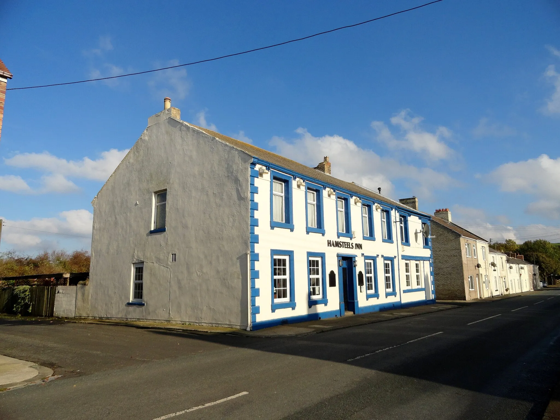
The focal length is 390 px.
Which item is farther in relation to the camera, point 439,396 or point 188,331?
point 188,331

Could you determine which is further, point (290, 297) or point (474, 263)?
point (474, 263)

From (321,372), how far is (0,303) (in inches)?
1018

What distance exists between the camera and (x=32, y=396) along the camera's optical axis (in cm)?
651

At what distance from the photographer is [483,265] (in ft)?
139

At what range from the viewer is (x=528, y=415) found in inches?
211

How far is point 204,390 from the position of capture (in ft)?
21.1

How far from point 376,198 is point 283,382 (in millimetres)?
18576

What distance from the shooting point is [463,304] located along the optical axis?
28.8m

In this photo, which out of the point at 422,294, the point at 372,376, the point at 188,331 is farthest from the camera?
the point at 422,294

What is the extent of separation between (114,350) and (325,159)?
20.9m

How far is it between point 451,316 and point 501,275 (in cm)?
3824

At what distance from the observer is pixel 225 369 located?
316 inches

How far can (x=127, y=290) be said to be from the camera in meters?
18.9

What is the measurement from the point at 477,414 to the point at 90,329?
48.5 ft

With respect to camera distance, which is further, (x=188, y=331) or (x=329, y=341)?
(x=188, y=331)

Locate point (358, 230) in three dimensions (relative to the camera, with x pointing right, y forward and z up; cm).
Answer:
(427, 2138, -110)

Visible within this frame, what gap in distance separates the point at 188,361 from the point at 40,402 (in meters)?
3.29

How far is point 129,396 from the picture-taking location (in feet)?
20.6

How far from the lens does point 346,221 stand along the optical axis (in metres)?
20.8

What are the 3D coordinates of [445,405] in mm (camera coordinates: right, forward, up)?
(2396, 5668, -2840)

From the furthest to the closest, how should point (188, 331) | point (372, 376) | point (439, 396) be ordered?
point (188, 331) → point (372, 376) → point (439, 396)

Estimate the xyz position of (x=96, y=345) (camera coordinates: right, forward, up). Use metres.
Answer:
(-5.51, 11.73, -4.07)
